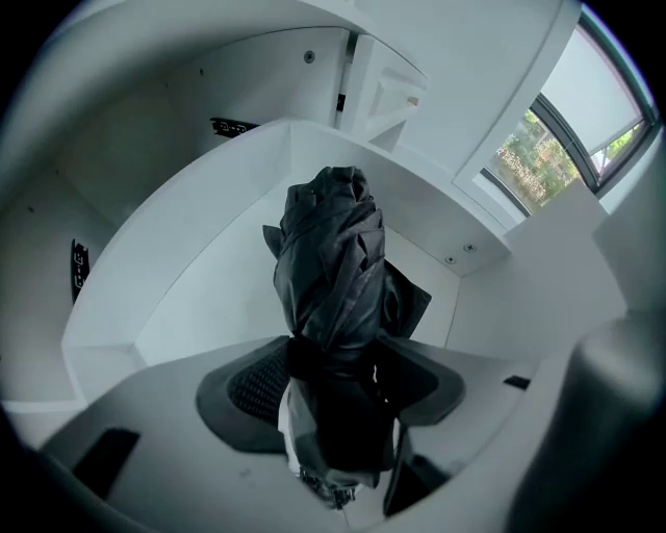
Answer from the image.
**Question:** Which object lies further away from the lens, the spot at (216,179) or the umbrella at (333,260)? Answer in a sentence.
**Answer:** Given the spot at (216,179) and the umbrella at (333,260), the farther one from the lens is the spot at (216,179).

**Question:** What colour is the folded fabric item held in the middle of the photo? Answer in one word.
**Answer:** Black

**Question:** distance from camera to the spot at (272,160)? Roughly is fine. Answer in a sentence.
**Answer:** From the lens, the spot at (272,160) is about 18 centimetres away.

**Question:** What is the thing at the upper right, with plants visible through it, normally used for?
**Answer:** A window is used to let in light and air and to see outside.

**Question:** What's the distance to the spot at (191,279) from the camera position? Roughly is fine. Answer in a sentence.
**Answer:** The spot at (191,279) lies at roughly 16 centimetres from the camera.

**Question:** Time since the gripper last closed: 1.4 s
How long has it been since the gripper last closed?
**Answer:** It has been 1.4 seconds since the gripper last closed.

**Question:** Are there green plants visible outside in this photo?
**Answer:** Yes, there are.

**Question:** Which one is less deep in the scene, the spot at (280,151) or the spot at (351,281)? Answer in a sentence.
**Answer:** Of the spot at (280,151) and the spot at (351,281), nearest the camera position is the spot at (351,281).

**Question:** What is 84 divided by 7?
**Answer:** 84 divided by 7 is 12.

